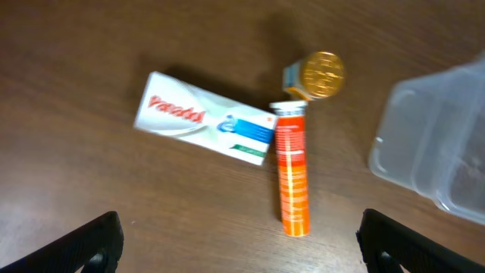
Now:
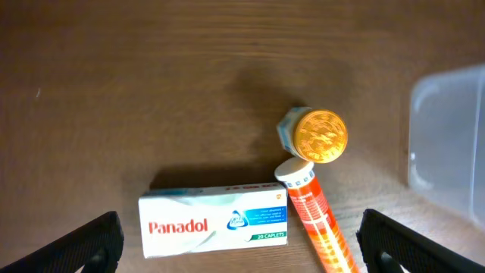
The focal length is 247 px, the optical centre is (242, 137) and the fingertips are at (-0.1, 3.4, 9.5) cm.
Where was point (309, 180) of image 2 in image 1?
[299, 114]
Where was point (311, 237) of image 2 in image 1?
[280, 168]
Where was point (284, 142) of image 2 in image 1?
[289, 79]
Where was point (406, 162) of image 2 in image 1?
[373, 145]
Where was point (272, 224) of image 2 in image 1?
[255, 141]
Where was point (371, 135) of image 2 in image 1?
[354, 111]
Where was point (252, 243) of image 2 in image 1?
[233, 151]
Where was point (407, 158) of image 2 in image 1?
[374, 142]
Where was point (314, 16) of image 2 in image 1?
out of view
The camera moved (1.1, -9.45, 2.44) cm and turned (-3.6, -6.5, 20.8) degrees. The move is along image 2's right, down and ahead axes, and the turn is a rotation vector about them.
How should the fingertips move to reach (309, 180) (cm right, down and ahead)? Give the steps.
Same point in image 1: (299, 114)
Lens distortion: small
Without the rotation = (299, 114) rotated by (3.6, 6.5, -20.8) degrees = (314, 73)
Shift in y = 73 - 180 = -107 px
Pixels from centre = 73 - 137 = -64 px
Depth = (focal length × move down - pixels from centre × move ahead) / shift = (247 × (-9.45) - (-64) × 2.44) / (-107) = (-2334.15 - (-156.16)) / (-107) = -2177.99 / (-107) = 20.4 cm
Right of the camera = (x - centre x) × depth / focal length = (309 - 242) × 20.4 / 247 = 5.5 cm
Down from the camera = (y - centre y) × depth / focal length = (180 - 137) × 20.4 / 247 = 3.6 cm
Offset = (right, down, depth) - fingertips = (5.5, 3.6, 20.4) - (-0.1, 3.4, 9.5) = (5.6, 0.2, 10.9) cm
Between the fingers? no
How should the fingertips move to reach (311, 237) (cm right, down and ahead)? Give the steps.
Same point in image 1: (280, 168)
Lens distortion: small
Without the rotation = (280, 168) rotated by (3.6, 6.5, -20.8) degrees = (315, 132)
Shift in y = 132 - 237 = -105 px
Pixels from centre = 132 - 137 = -5 px
Depth = (focal length × move down - pixels from centre × move ahead) / shift = (247 × (-9.45) - (-5) × 2.44) / (-105) = (-2334.15 - (-12.2)) / (-105) = -2321.95 / (-105) = 22.1 cm
Right of the camera = (x - centre x) × depth / focal length = (311 - 242) × 22.1 / 247 = 6.2 cm
Down from the camera = (y - centre y) × depth / focal length = (237 - 137) × 22.1 / 247 = 8.9 cm
Offset = (right, down, depth) - fingertips = (6.2, 8.9, 22.1) - (-0.1, 3.4, 9.5) = (6.3, 5.5, 12.6) cm
Between the fingers? no
